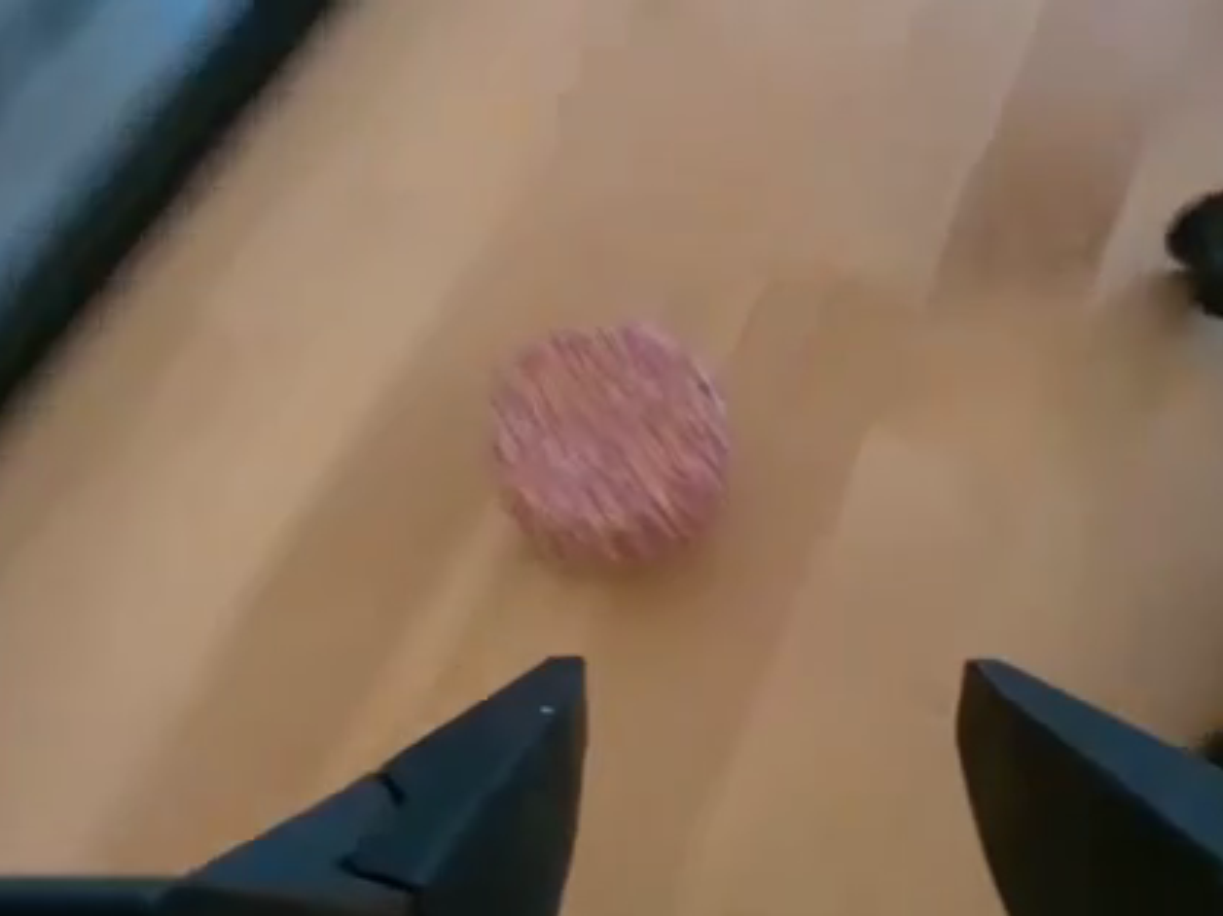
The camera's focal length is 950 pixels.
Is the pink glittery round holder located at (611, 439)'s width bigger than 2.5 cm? Yes
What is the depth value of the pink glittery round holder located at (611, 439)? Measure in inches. About 9.4 in
